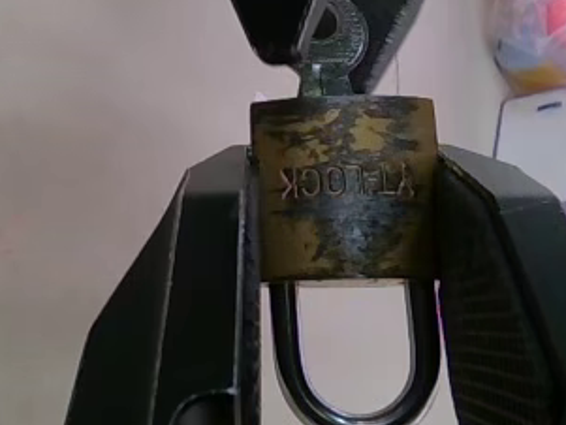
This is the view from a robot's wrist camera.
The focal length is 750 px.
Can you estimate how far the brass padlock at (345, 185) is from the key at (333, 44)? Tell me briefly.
Roughly 2.2 centimeters.
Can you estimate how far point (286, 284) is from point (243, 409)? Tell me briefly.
Roughly 3.3 centimeters.
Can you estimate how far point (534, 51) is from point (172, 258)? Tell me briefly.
Roughly 37.5 centimeters.
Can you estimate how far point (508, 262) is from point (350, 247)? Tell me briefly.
Roughly 2.5 centimeters.
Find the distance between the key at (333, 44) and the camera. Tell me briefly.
I'd say 10.4 centimeters.
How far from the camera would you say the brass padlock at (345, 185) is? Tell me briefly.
Depth: 9.4 centimeters.
